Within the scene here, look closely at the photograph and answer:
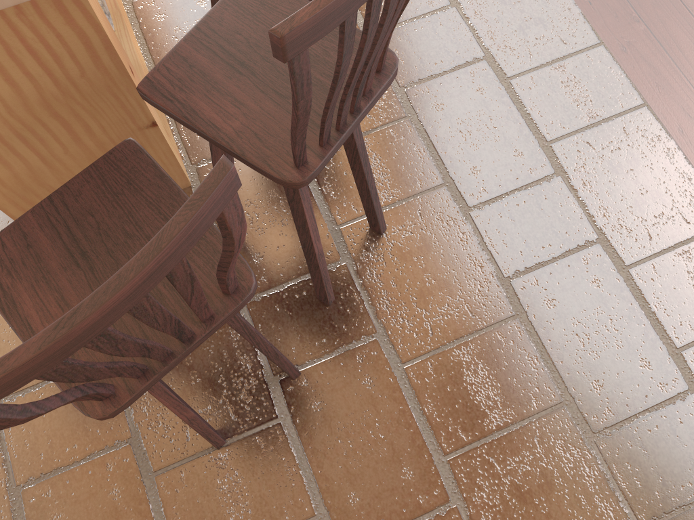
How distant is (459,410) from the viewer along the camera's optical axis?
184 centimetres

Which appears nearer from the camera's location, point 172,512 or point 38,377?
point 38,377

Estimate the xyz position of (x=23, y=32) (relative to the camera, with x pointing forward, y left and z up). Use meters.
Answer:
(1.30, 0.70, 0.49)

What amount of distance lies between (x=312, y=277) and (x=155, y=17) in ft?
4.33

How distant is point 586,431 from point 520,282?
0.50 m

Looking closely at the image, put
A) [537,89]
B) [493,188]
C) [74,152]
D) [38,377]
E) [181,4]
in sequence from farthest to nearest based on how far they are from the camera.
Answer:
[181,4], [537,89], [493,188], [74,152], [38,377]

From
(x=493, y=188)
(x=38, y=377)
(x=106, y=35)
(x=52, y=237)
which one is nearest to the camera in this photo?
(x=38, y=377)

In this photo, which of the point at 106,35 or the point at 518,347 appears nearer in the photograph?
the point at 106,35

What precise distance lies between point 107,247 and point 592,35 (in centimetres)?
202

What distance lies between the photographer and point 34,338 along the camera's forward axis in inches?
23.1

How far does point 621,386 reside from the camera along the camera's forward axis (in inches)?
73.2

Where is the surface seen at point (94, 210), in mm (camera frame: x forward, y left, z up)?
(1148, 482, 95)

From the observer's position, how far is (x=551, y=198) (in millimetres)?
2083

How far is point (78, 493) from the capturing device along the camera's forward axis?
1775 mm

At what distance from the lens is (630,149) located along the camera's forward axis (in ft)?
7.04

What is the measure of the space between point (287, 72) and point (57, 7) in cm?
52

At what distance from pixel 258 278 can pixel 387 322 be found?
450mm

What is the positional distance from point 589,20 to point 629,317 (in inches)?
46.8

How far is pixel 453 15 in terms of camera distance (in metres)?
2.36

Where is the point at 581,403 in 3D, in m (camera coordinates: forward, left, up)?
(1.84, -0.72, -0.44)

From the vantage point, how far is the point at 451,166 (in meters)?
2.13

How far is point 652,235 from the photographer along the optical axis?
6.66 ft

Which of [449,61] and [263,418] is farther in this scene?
[449,61]
